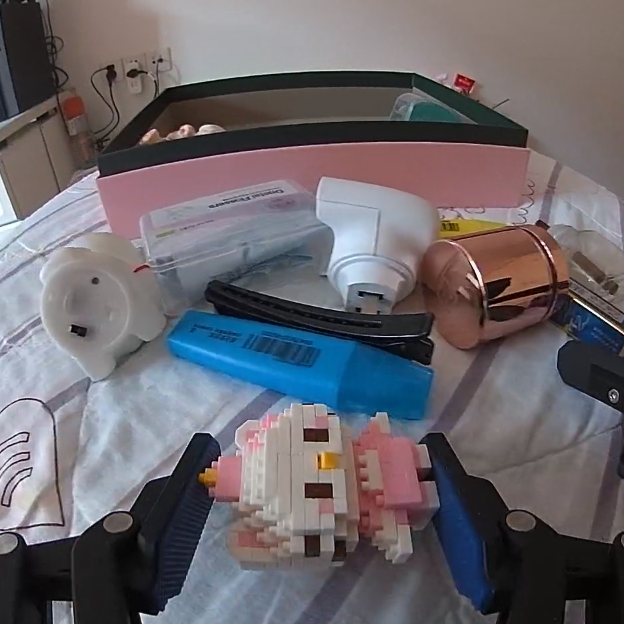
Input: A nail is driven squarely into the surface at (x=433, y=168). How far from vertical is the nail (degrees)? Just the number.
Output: 89
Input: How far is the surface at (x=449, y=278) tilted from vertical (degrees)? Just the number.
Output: 4
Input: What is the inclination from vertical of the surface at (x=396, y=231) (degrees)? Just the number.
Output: 49
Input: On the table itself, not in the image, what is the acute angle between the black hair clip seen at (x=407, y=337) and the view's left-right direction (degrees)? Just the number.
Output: 22
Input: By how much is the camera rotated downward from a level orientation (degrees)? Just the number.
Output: 40
